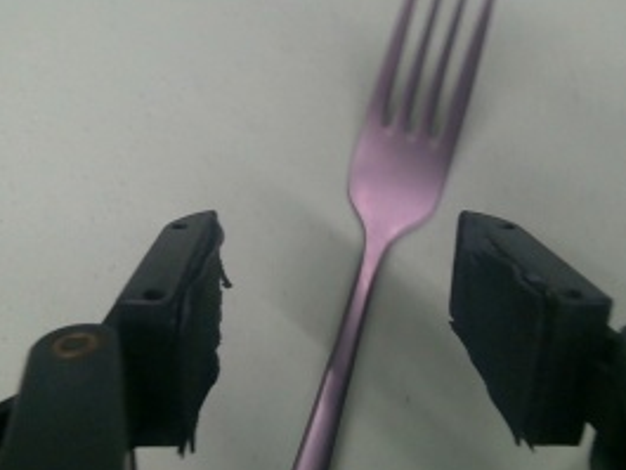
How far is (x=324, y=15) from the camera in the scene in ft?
0.456

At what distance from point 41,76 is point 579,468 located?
0.175 m

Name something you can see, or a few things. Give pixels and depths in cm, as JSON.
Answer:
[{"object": "fork", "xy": [395, 173], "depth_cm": 13.4}]

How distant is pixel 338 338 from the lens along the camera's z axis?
132 mm

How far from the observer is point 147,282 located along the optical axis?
0.072m

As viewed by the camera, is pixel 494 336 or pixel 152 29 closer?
pixel 494 336

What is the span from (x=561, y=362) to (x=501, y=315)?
0.039 ft

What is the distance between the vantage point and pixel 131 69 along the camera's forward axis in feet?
0.471

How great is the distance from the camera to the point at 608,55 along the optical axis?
130mm

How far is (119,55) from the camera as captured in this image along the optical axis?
5.69 inches

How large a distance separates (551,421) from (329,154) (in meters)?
0.084

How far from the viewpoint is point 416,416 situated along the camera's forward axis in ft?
0.426

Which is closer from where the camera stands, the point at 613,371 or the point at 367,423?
the point at 613,371

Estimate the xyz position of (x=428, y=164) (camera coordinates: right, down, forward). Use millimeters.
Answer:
(30, -18, 133)

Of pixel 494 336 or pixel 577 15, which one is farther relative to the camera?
pixel 577 15

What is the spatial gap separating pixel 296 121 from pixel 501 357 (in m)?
0.083

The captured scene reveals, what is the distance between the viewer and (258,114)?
0.139 m

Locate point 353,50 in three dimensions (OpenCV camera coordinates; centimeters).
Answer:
(1.1, -5.0, 13.7)
